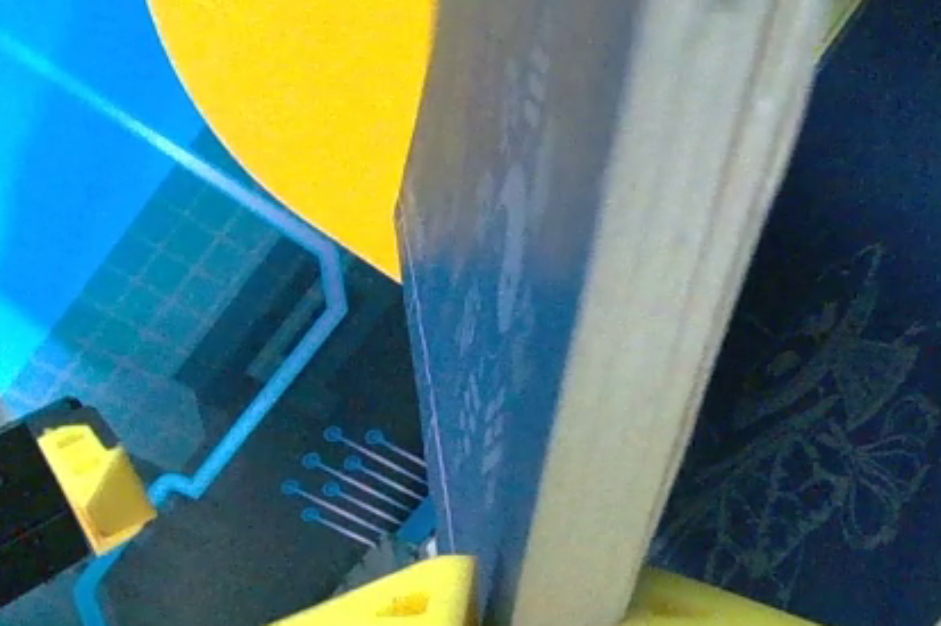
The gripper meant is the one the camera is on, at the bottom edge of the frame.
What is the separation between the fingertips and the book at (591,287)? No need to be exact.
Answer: 2 inches.
